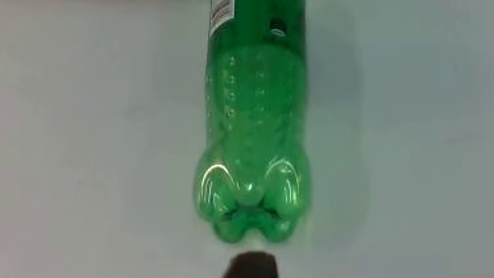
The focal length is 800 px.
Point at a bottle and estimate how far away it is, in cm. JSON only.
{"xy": [252, 181], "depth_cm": 40.7}
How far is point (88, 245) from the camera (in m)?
0.44
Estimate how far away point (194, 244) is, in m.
0.44
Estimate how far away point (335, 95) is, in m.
0.51
